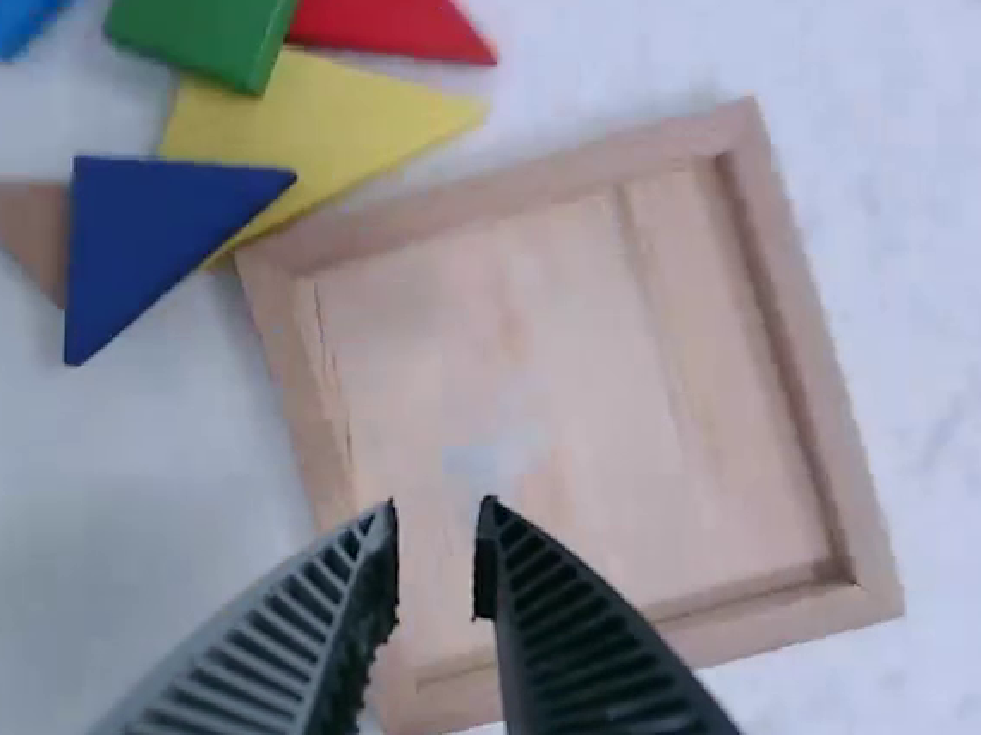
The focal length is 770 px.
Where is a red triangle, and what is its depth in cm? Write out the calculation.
Pixel: (390, 18)
Endpoints: (298, 5), (472, 25)
Size in pixels = √((472 - 298)² + (25 - 5)²) = 175 px
Real size ≈ 3.9 cm
Distance = focal length × real size / size in pixels = 770 × 3.9 / 175 = 17.2 cm
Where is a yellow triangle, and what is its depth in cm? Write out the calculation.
Pixel: (311, 136)
Endpoints: (278, 53), (349, 189)
Size in pixels = √((349 - 278)² + (189 - 53)²) = 153 px
Real size ≈ 3.4 cm
Distance = focal length × real size / size in pixels = 770 × 3.4 / 153 = 17.1 cm
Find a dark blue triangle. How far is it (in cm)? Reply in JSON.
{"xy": [150, 236], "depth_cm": 17.2}
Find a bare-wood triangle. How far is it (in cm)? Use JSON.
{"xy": [6, 222], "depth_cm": 17.8}
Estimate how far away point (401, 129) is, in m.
0.17
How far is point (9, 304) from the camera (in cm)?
18.5
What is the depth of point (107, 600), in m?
0.18
